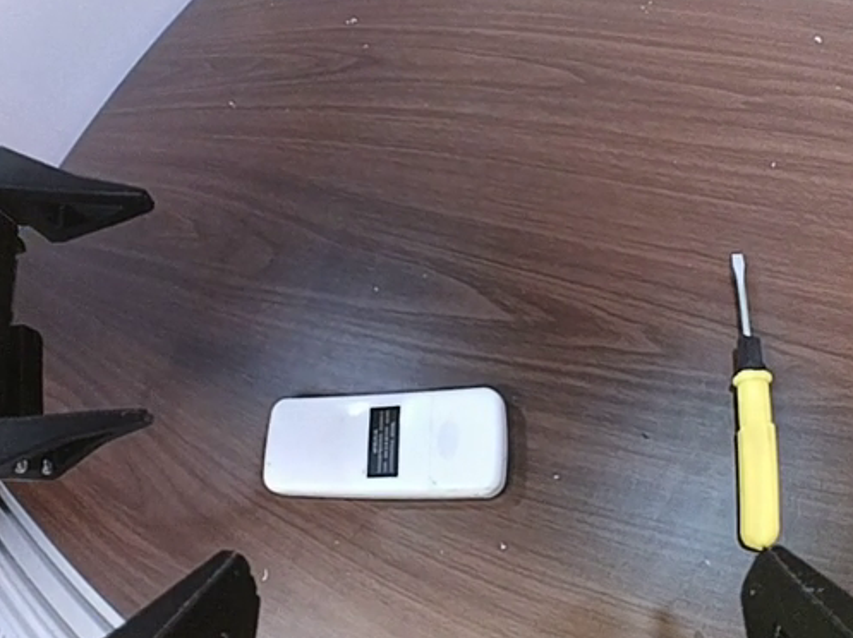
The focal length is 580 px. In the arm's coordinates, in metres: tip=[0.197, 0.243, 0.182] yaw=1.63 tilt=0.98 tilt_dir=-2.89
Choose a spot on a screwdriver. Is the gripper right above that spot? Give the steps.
Screwdriver: pixel (756, 439)
Where the gripper would land: (606, 592)
Offset right in the picture ≈ 0.074 m
Offset up in the picture ≈ 0.060 m
Picture right, in the arm's axes = (cos(yaw), sin(yaw)) = (cos(1.63), sin(1.63)) = (-0.059, 0.998)
Picture up, in the arm's axes = (-sin(yaw), cos(yaw)) = (-0.998, -0.059)
Move = offset right × picture right + offset up × picture up = 0.074 × (-0.059, 0.998) + 0.060 × (-0.998, -0.059) = (-0.064, 0.070) m
Target = tip + move = (0.197, 0.243) + (-0.064, 0.070) = (0.133, 0.313) m
Length of the move = √((-0.064)² + 0.070²) = 0.095 m
Lined up (within 0.02 m)? 0.095 ≥ 0.02, so no
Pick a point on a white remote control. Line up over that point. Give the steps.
White remote control: pixel (409, 445)
Where the gripper would land: (606, 592)
Offset right in the picture ≈ -0.089 m
Offset up in the picture ≈ 0.074 m
Picture right, in the arm's axes = (cos(yaw), sin(yaw)) = (cos(1.63), sin(1.63)) = (-0.059, 0.998)
Picture up, in the arm's axes = (-sin(yaw), cos(yaw)) = (-0.998, -0.059)
Move = offset right × picture right + offset up × picture up = -0.089 × (-0.059, 0.998) + 0.074 × (-0.998, -0.059) = (-0.069, -0.093) m
Target = tip + move = (0.197, 0.243) + (-0.069, -0.093) = (0.128, 0.150) m
Length of the move = √((-0.069)² + (-0.093)²) = 0.116 m
Lined up to begin with (within 0.02 m)? 0.116 ≥ 0.02, so no
